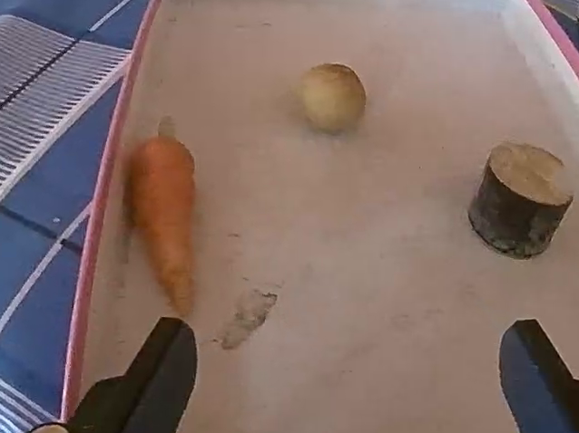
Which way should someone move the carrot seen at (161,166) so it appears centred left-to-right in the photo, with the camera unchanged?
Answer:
right
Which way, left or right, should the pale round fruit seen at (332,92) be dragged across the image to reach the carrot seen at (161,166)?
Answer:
left
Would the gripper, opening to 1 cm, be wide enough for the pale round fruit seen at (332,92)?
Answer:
No.
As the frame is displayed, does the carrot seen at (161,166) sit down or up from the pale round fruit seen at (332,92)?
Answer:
down
